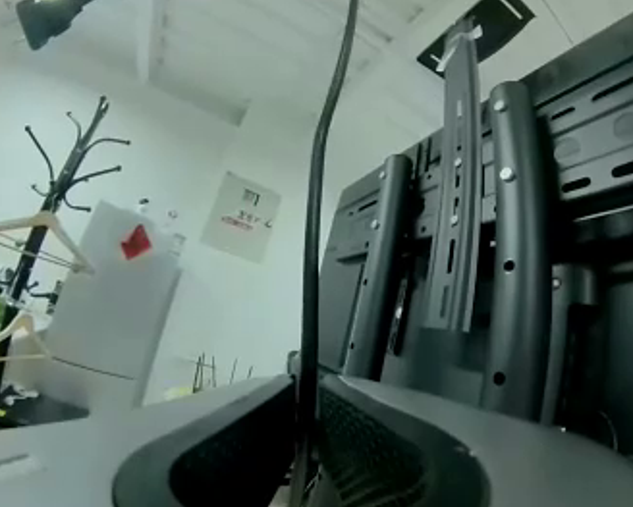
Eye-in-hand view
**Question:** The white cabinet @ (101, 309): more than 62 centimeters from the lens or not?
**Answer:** yep

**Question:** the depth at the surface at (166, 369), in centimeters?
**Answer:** The camera is 168.9 centimeters from the surface at (166, 369).

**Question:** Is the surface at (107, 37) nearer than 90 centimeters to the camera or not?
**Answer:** nope

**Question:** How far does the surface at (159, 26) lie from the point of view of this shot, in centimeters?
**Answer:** Approximately 155.4 centimeters.

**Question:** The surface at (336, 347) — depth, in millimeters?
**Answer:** Estimated at 655 millimeters.

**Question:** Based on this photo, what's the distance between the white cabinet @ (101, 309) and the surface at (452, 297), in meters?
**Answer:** Around 1.564 meters.

